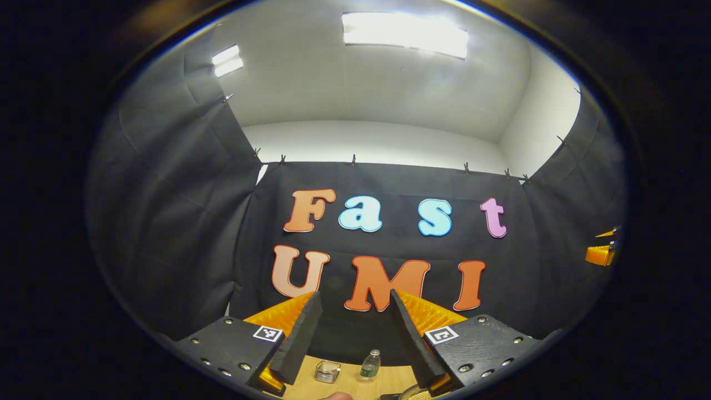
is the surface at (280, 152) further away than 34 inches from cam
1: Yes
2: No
1

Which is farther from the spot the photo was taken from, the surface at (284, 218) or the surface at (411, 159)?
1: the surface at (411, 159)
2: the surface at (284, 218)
1

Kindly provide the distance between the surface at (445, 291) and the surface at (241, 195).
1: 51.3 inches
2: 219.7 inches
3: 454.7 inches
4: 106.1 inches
1

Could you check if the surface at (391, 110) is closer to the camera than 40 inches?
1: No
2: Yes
1

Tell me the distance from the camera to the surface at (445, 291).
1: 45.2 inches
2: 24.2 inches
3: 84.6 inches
2

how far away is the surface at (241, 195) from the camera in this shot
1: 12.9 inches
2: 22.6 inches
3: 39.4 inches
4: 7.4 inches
3

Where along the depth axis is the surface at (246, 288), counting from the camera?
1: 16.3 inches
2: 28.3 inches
2

